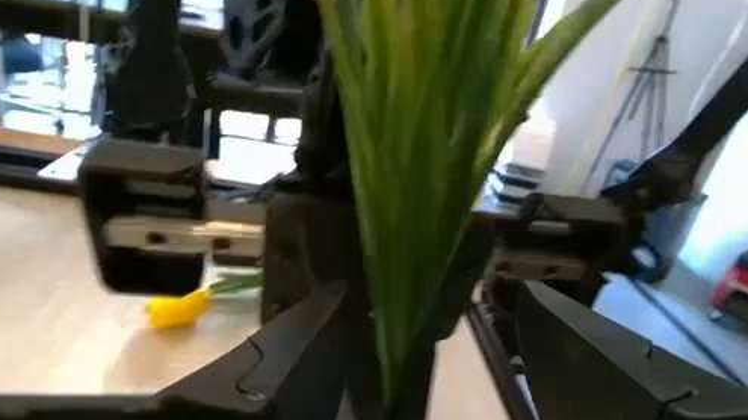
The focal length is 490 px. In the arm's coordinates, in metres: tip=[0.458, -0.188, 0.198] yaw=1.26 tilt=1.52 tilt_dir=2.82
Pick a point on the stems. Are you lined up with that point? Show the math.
Stems: pixel (402, 245)
Where the gripper would land if it went straight down: (408, 389)
Error right in the image ≈ -0.010 m
Error up in the image ≈ 0.014 m
Image right, in the arm's axes = (cos(yaw), sin(yaw)) = (cos(1.26), sin(1.26)) = (0.306, 0.952)
Image up, in the arm's axes = (-sin(yaw), cos(yaw)) = (-0.952, 0.306)
Move = error right × image right + error up × image up = -0.010 × (0.306, 0.952) + 0.014 × (-0.952, 0.306) = (-0.016, -0.005) m
New position = tip + move = (0.458, -0.188) + (-0.016, -0.005) = (0.442, -0.193) m
Distance to move = √((-0.016)² + (-0.005)²) = 0.017 m
Lined up (within 0.02 m)? 0.017 < 0.02, so yes
